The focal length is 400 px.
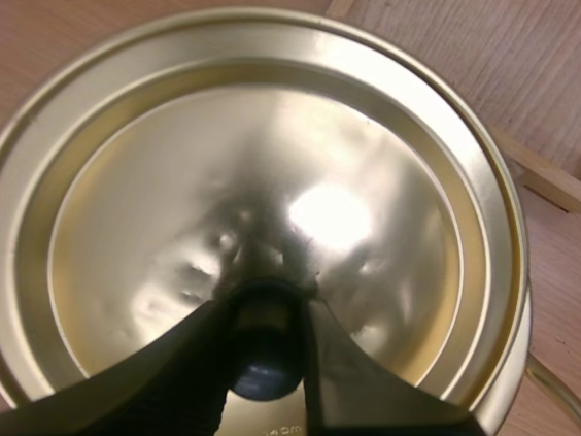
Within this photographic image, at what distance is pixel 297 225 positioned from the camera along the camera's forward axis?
0.440 feet

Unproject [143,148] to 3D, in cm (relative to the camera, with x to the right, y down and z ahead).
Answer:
(-4.7, -2.2, 13.1)

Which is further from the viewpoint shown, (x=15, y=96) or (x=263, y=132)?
(x=15, y=96)

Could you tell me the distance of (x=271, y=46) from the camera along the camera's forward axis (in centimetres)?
11.6

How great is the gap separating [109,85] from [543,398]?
0.848ft

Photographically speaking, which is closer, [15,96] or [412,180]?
[412,180]

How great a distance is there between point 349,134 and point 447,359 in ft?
0.277

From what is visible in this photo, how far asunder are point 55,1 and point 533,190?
0.253 meters

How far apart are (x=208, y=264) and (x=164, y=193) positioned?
27 millimetres

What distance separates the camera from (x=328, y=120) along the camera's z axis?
5.04 inches

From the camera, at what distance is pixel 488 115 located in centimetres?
19.2

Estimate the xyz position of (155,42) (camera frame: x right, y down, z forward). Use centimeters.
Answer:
(-3.9, -5.1, 11.8)

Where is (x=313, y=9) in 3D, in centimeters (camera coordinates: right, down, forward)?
(1.1, -10.2, 19.6)

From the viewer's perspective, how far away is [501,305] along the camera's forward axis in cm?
13.1

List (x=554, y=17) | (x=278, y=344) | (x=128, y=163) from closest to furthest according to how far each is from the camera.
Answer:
(x=278, y=344)
(x=128, y=163)
(x=554, y=17)

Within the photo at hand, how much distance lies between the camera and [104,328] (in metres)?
0.138

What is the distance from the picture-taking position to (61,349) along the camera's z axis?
136 mm

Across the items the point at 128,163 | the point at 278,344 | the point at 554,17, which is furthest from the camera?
the point at 554,17

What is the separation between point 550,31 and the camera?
18.7 cm

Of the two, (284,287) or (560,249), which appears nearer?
(284,287)

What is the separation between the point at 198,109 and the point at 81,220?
5.3 centimetres

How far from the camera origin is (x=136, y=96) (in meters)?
0.125

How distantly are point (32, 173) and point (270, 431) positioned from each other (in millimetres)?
113
